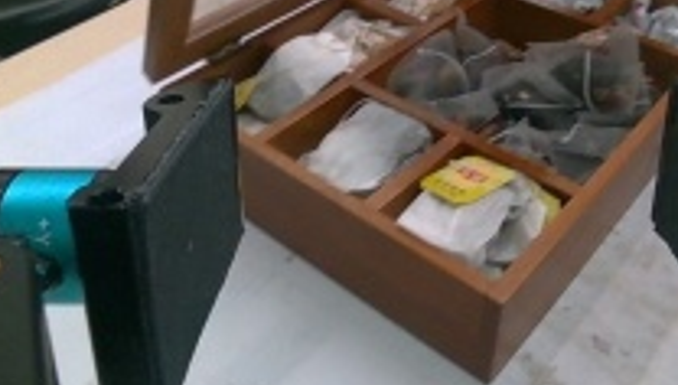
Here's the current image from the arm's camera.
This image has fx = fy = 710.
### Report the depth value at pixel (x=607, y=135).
31.9 centimetres.

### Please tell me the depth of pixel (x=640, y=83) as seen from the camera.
33.4 centimetres.

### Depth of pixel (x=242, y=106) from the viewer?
35.4 centimetres.

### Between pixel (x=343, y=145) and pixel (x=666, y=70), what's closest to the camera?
Pixel (x=343, y=145).

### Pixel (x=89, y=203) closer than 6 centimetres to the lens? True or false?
False.

